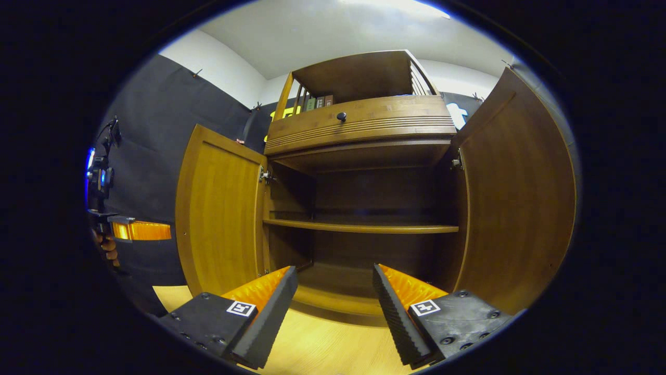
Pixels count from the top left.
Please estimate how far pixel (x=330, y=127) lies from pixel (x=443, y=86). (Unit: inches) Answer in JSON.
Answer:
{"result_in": 49.5}
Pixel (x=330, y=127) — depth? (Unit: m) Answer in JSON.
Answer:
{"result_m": 0.419}
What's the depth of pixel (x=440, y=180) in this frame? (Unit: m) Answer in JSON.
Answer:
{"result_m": 0.454}
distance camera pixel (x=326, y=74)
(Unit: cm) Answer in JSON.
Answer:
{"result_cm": 64.1}
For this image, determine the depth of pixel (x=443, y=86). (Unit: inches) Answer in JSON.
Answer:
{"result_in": 34.0}
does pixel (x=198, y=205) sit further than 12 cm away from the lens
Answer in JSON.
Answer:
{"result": true}
